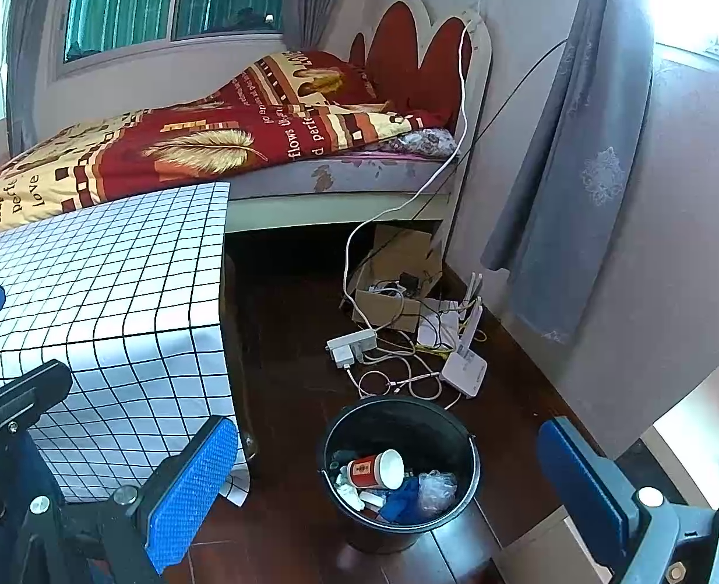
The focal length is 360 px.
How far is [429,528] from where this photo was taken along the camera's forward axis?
388 mm

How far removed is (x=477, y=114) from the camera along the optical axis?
3.236 ft

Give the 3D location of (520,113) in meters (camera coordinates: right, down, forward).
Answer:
(0.437, -0.509, 0.839)

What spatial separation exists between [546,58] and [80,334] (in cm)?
112.3

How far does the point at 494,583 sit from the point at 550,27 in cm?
130.7

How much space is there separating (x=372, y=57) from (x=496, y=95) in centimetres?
99.2

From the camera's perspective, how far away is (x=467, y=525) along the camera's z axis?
1.966 feet

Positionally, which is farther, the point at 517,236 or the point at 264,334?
the point at 264,334

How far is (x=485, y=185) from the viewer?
3.401 feet

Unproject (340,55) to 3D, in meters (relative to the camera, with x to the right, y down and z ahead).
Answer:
(-0.152, -1.543, 1.968)

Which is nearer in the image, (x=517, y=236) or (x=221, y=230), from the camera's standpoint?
(x=221, y=230)

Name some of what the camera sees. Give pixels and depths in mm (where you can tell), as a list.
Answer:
- open cardboard box (395, 287)
- bed (197, 147): 811 mm
- table (92, 287): 441 mm
- black bucket (401, 473): 557 mm
- dark wooden floor (296, 572): 504 mm

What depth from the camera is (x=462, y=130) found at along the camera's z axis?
1.018m

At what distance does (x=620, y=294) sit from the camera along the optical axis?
2.051 feet

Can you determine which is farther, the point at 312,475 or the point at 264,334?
the point at 264,334

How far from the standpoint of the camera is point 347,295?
104.7 cm

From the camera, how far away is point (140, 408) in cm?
43.4

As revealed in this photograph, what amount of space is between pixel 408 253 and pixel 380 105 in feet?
1.907
